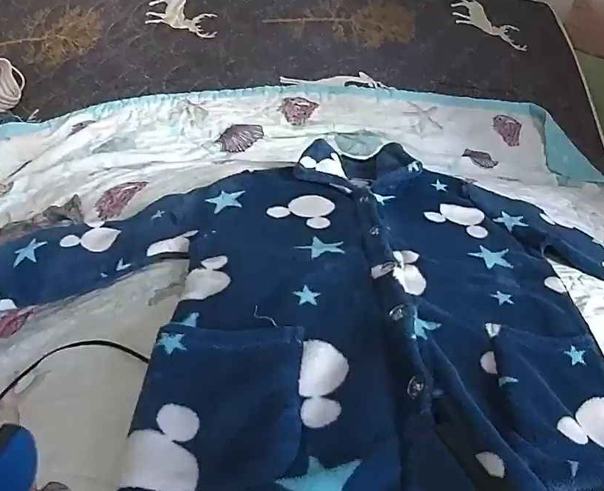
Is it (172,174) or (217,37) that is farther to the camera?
(217,37)

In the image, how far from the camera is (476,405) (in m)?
0.246

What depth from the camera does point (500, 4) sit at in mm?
1260

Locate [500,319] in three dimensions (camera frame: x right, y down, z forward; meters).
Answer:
(0.165, 0.054, 0.344)

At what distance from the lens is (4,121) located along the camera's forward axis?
0.980 m

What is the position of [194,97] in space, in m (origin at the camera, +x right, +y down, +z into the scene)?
(-0.246, -0.362, 1.031)

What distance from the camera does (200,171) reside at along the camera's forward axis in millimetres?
721

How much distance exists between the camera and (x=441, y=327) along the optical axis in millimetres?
311

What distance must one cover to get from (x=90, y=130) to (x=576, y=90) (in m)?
1.377

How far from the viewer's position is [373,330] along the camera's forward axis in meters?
0.294

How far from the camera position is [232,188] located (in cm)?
50.8

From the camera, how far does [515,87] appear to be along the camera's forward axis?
1.142 meters

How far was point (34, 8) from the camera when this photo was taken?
109.8 cm

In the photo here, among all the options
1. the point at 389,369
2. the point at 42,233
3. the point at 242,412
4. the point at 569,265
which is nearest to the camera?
the point at 242,412

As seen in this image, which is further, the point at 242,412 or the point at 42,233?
the point at 42,233

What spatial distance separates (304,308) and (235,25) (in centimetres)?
112.3

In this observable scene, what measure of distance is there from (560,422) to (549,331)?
10.7cm

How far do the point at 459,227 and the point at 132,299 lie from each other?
0.357 m

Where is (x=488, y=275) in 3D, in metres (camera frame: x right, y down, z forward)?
(0.181, 0.024, 0.412)

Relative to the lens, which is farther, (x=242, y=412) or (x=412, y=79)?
(x=412, y=79)

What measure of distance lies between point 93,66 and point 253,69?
45.1 centimetres

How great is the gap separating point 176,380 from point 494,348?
0.722 ft

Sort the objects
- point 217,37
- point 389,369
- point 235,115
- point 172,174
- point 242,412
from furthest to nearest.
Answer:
point 217,37 > point 235,115 > point 172,174 > point 389,369 > point 242,412
